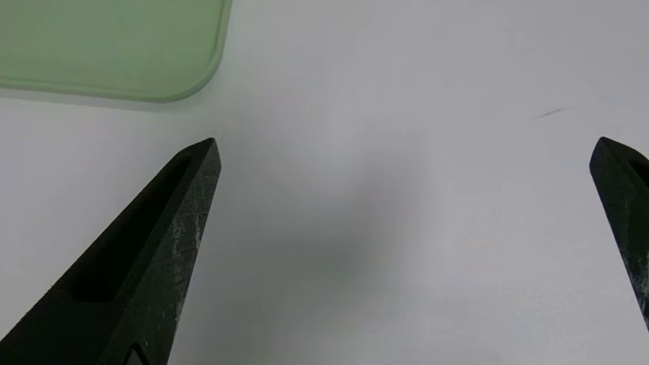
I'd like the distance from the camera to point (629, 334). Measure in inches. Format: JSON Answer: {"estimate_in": 9.9}
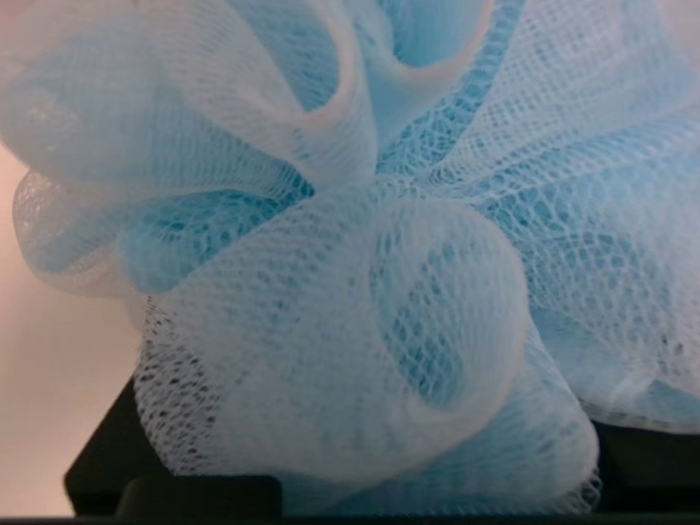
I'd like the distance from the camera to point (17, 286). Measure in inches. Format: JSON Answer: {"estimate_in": 11.1}
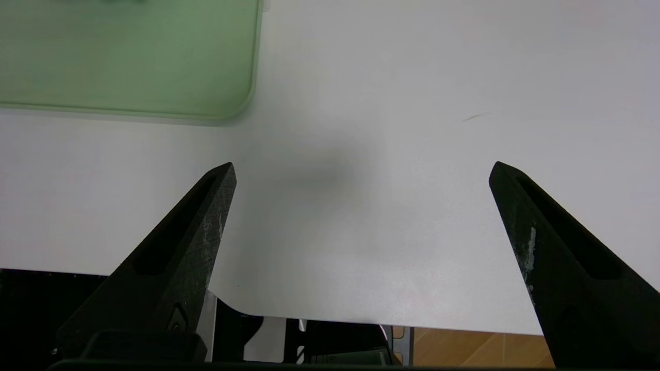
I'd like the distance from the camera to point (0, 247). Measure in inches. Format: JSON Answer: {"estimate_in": 11.6}
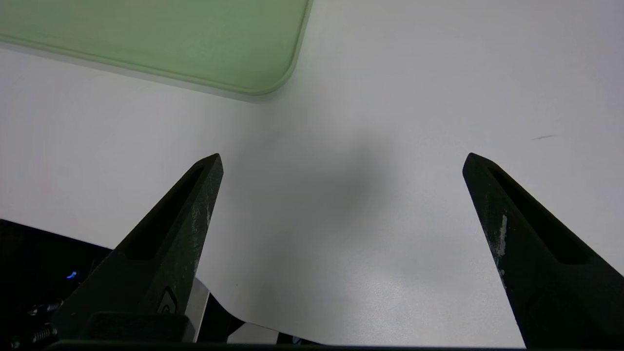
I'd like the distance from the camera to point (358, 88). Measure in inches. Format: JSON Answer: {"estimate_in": 9.8}
